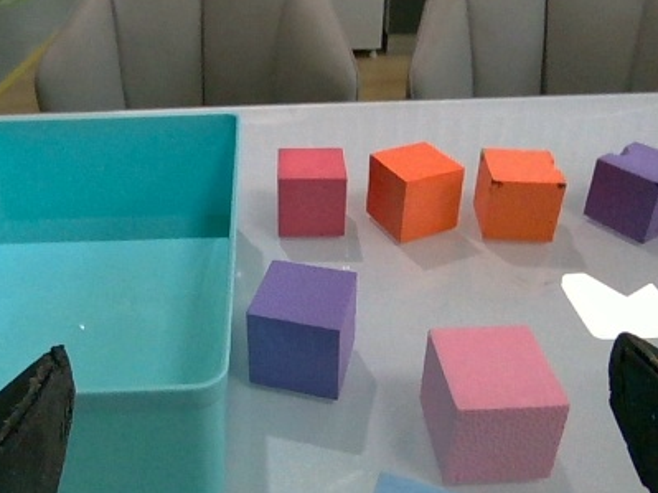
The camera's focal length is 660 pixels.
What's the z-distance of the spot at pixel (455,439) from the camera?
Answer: 36.0 cm.
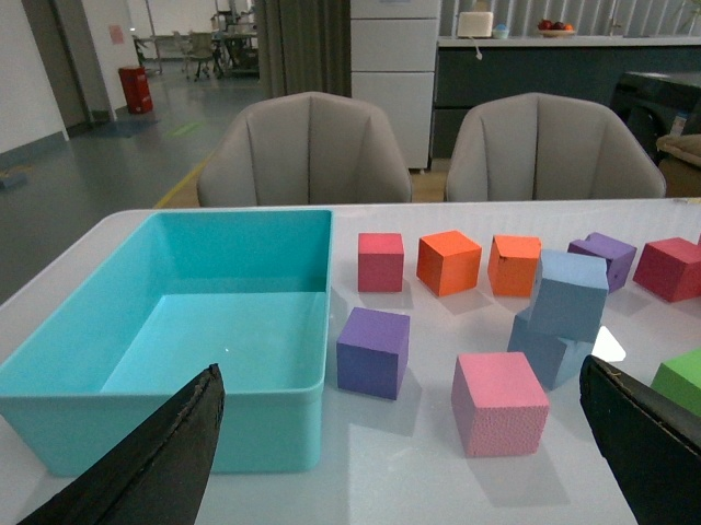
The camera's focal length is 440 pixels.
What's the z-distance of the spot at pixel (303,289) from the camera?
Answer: 58.8 cm.
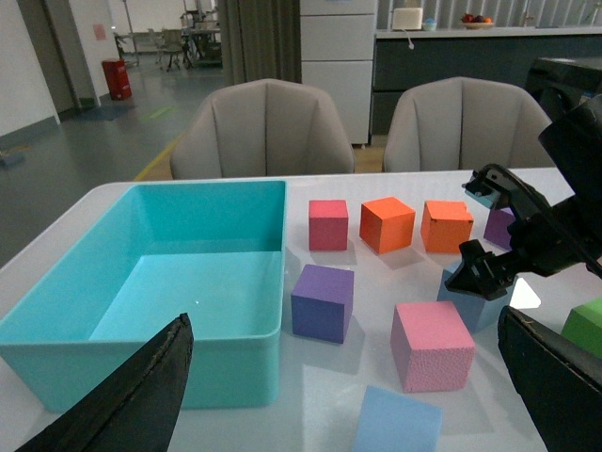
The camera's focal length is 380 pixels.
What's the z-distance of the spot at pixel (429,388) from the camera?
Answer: 36.1 cm.
